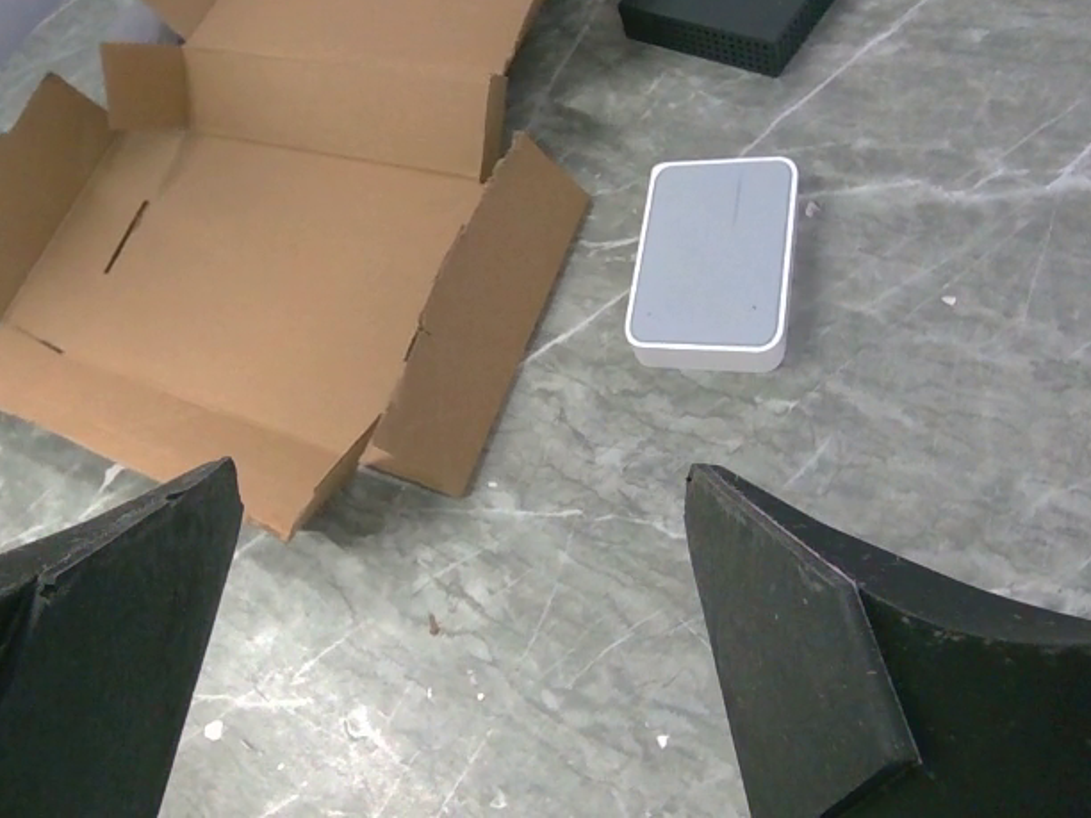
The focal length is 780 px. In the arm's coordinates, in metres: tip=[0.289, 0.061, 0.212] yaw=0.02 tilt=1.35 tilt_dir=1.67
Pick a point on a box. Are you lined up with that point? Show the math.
Box: pixel (254, 248)
Spot straight below the gripper: (654, 639)
Gap right in the image: about -0.235 m
Gap up in the image: about 0.256 m
Image right, in the arm's axes = (cos(yaw), sin(yaw)) = (cos(0.02), sin(0.02)) = (1.000, 0.020)
Image up, in the arm's axes = (-sin(yaw), cos(yaw)) = (-0.020, 1.000)
Move = gap right * image right + gap up * image up = -0.235 * (1.000, 0.020) + 0.256 * (-0.020, 1.000) = (-0.240, 0.251) m
New position = tip + move = (0.289, 0.061) + (-0.240, 0.251) = (0.049, 0.312) m
Length of the move = sqrt((-0.240)^2 + 0.251^2) = 0.347 m
Lined up (within 0.02 m)? 0.347 >= 0.02, so no
